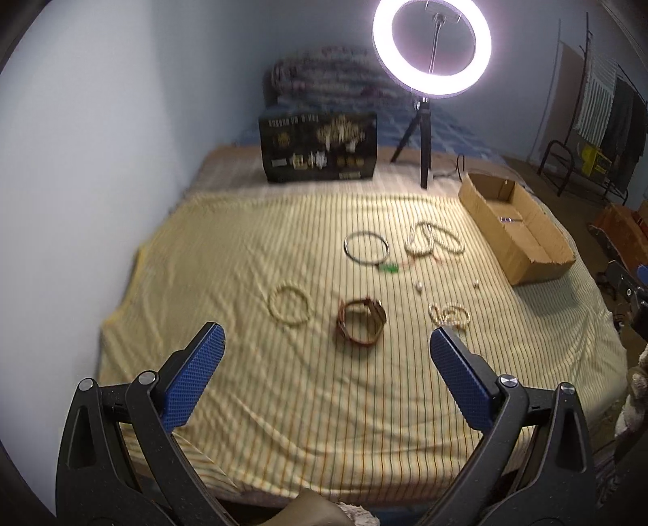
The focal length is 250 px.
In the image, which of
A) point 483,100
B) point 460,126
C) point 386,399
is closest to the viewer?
point 386,399

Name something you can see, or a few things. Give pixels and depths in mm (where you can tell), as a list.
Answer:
- brown-strapped watch (361, 325): 292 mm
- yellow striped sheet (250, 384): 238 mm
- pearl necklace (433, 239)
- dark bangle (366, 248)
- pale bead bracelet (290, 305)

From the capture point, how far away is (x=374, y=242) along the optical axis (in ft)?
1.288

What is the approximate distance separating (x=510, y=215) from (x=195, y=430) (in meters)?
0.671

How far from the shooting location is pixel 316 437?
201 millimetres

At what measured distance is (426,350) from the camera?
0.872 feet

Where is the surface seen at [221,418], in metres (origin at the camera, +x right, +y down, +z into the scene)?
(-0.108, 0.172, 0.207)

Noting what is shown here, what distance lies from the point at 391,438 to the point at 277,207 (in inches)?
15.67

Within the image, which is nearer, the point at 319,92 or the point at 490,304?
the point at 490,304

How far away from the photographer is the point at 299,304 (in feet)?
1.021

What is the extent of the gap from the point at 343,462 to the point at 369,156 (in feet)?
1.697

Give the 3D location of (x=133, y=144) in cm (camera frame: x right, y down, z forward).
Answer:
(-32.7, -19.0, 30.6)

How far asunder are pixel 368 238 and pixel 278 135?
0.266 metres

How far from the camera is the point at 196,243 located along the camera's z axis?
0.379 metres

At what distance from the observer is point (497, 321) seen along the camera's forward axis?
0.283 metres

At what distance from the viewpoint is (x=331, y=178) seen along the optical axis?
1.678 feet

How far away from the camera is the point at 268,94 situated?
1073 millimetres

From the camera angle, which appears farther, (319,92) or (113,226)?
(319,92)
